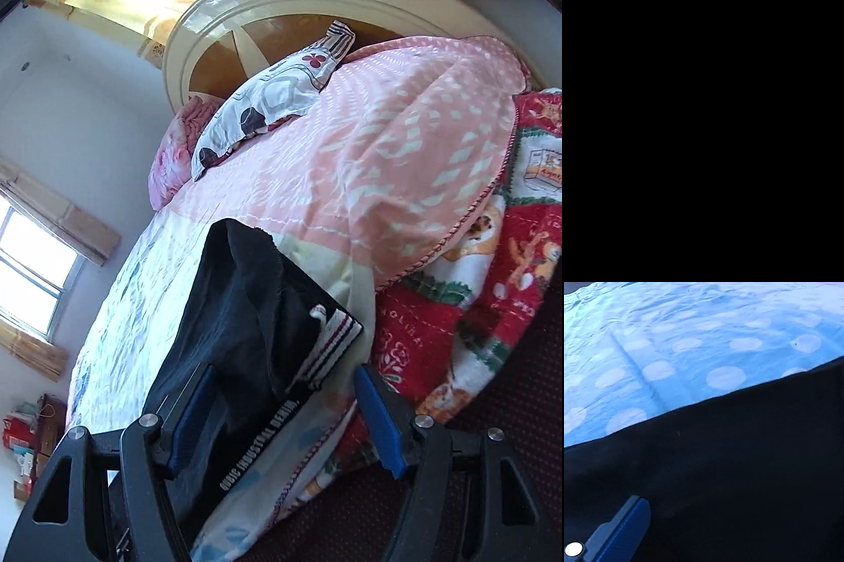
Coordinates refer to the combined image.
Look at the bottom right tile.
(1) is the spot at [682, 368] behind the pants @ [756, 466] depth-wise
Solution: yes
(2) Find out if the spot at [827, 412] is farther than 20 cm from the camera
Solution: no
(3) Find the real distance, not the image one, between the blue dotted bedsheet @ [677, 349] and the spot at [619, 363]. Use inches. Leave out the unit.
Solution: 2.4
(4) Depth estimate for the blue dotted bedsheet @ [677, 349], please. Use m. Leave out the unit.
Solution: 0.232
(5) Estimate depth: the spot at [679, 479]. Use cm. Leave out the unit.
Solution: 11.8
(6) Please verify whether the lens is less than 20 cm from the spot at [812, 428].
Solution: yes
